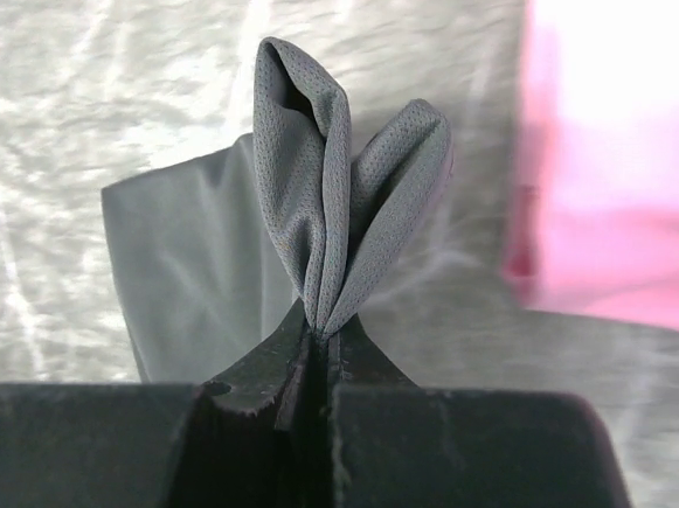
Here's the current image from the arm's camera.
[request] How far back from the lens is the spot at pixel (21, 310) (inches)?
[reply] 12 in
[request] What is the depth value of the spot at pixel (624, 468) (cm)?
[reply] 21 cm
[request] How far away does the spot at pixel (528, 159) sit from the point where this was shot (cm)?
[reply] 18 cm
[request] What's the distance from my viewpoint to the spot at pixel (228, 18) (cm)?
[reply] 22 cm
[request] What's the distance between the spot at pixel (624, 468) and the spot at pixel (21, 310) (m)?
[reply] 0.36 m
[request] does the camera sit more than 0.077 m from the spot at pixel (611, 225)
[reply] yep
